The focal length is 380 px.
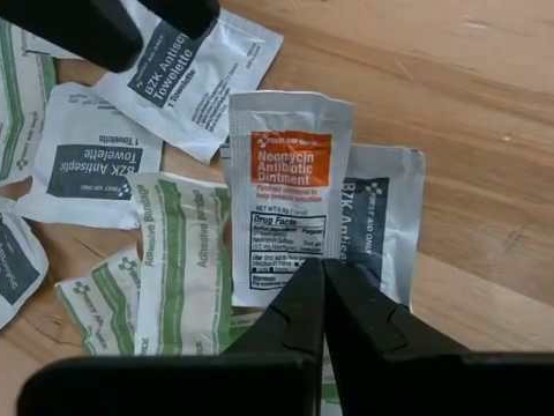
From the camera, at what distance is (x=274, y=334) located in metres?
0.063

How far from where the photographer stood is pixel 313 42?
0.385ft

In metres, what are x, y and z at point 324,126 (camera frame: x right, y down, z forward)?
(0.013, -0.021, 0.097)

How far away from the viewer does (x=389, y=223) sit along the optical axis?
102 millimetres

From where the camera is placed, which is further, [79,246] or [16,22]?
[79,246]

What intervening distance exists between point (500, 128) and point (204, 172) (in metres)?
0.088

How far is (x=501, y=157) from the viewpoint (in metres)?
0.097

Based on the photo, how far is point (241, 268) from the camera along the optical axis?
11.1 centimetres

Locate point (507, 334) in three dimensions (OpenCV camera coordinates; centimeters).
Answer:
(5.9, 3.2, 9.3)

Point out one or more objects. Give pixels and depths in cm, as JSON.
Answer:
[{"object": "orange label", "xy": [291, 158], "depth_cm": 10.0}]

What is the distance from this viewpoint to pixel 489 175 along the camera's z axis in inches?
3.83

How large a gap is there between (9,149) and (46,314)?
0.226 feet

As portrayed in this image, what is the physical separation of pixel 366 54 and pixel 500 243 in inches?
2.59

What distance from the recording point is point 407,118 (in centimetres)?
10.6

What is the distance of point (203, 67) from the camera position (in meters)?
0.127

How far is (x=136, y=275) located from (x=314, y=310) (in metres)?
0.080

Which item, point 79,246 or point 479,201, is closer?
point 479,201
